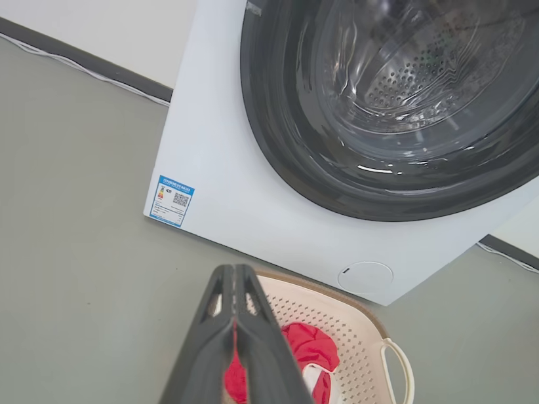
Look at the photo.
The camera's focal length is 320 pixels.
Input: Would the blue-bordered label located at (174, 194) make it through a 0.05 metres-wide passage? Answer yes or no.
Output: no
